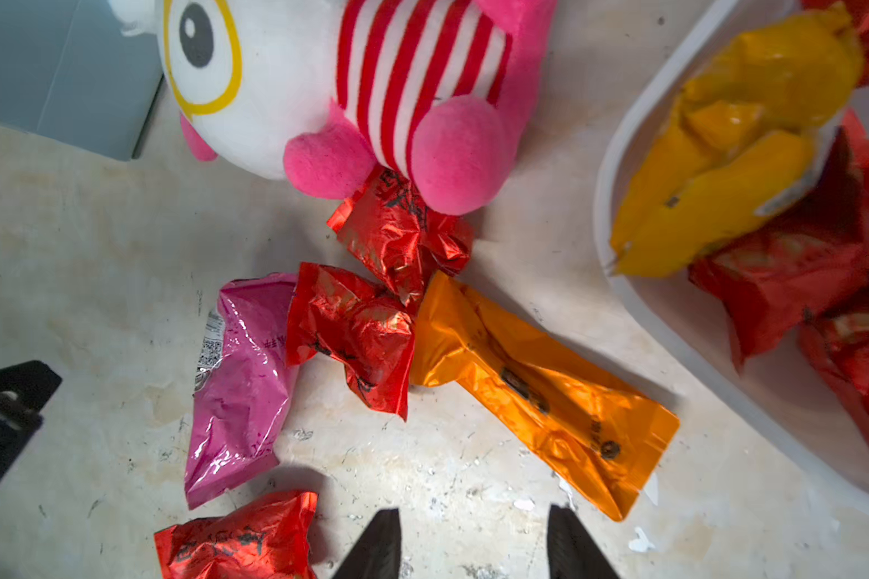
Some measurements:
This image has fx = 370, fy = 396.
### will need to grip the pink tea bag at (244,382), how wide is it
5.6 cm

